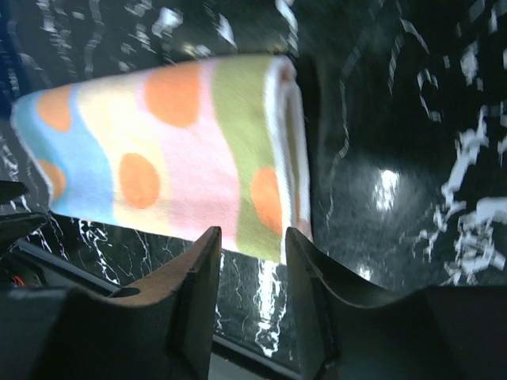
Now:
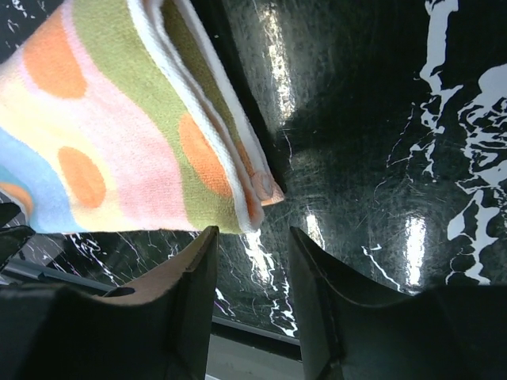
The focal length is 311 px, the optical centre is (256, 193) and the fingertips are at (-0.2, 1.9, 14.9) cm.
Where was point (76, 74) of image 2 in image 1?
[191, 113]
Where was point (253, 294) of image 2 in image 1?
[248, 313]
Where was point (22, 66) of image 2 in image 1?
[140, 90]
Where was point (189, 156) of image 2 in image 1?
[253, 194]
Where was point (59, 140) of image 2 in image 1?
[133, 147]
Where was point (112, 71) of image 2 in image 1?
[227, 123]
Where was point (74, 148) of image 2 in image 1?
[143, 157]
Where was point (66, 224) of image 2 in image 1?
[101, 215]
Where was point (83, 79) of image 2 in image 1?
[194, 118]
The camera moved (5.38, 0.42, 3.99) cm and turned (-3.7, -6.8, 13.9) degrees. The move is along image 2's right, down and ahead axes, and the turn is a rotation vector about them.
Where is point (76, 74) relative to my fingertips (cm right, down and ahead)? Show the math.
In image 1: (191, 113)
Lens distortion: small
Corrected for the turn = (191, 113) rotated by (3.7, 6.8, -13.9) degrees = (208, 107)
Shift in x = 208 - 76 = 132 px
Pixels from centre = 208 - 256 = -48 px
Depth = (focal length * move right - pixels from centre * move ahead) / shift = (311 * 5.38 - (-48) * 3.99) / 132 = (1673.18 - (-191.52)) / 132 = 1864.7 / 132 = 14.1 cm
Right of the camera ≈ -8.3 cm
Down from the camera ≈ -5.5 cm
Offset = (right, down, depth) - fingertips = (-8.3, -5.5, 14.1) - (-0.2, 1.9, 14.9) = (-8.1, -7.4, -0.8) cm
Would the fingertips close on that exact spot? no
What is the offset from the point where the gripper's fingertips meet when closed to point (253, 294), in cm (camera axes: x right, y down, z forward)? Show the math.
In image 1: (248, 313)
Lens distortion: small
Corrected for the turn = (248, 313) rotated by (3.7, 6.8, -13.9) degrees = (311, 286)
Shift in x = 311 - 253 = 58 px
Pixels from centre = 311 - 256 = 55 px
Depth = (focal length * move right - pixels from centre * move ahead) / shift = (311 * 5.38 - 55 * 3.99) / 58 = (1673.18 - 219.45) / 58 = 1453.73 / 58 = 25.1 cm
Right of the camera = (x - centre x) * depth / focal length = (253 - 256) * 25.1 / 311 = -0.2 cm
Down from the camera = (y - centre y) * depth / focal length = (294 - 193) * 25.1 / 311 = 8.2 cm
Offset = (right, down, depth) - fingertips = (-0.2, 8.2, 25.1) - (-0.2, 1.9, 14.9) = (0.0, 6.3, 10.2) cm
Would the fingertips close on that exact spot? no
